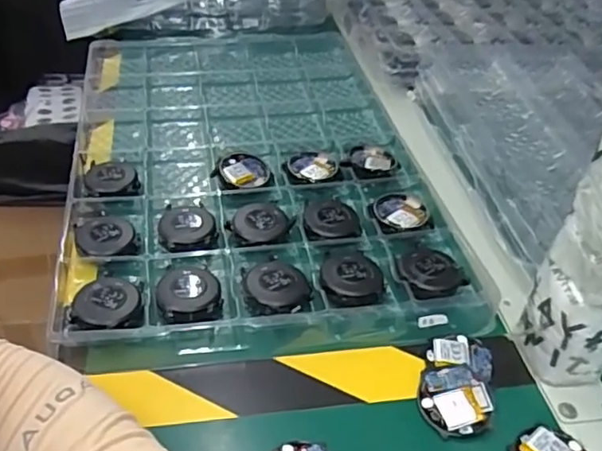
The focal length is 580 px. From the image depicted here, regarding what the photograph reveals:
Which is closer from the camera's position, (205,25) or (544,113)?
(544,113)

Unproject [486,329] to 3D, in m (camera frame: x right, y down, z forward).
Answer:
(0.125, 0.071, 0.406)

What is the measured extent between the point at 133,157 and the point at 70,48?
0.810 meters

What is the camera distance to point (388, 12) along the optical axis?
76.6cm

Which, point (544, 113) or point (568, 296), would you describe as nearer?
point (568, 296)

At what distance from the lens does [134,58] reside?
67.0 centimetres

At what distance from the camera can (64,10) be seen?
2.226 feet

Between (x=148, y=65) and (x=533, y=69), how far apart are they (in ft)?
1.386

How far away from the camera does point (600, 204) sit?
31.0 centimetres

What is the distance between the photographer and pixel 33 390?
0.897 ft

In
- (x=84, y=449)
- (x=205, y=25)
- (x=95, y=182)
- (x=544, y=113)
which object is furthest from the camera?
(x=205, y=25)

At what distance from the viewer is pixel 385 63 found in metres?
0.659

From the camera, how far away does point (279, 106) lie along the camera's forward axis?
618 millimetres

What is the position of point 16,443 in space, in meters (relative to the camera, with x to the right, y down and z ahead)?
(-0.130, 0.099, 0.258)

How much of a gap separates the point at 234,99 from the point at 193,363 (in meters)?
0.339

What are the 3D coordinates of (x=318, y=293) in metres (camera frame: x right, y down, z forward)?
(0.011, 0.046, 0.398)

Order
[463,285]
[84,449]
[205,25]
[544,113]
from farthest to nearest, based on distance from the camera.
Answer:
[205,25]
[544,113]
[463,285]
[84,449]

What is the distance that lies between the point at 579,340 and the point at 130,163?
0.369 metres

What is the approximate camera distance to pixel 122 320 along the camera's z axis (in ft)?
1.213

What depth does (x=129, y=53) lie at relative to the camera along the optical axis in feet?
2.191

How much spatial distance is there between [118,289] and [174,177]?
15.4 cm

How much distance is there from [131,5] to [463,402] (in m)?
0.595

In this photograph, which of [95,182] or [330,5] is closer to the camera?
[95,182]
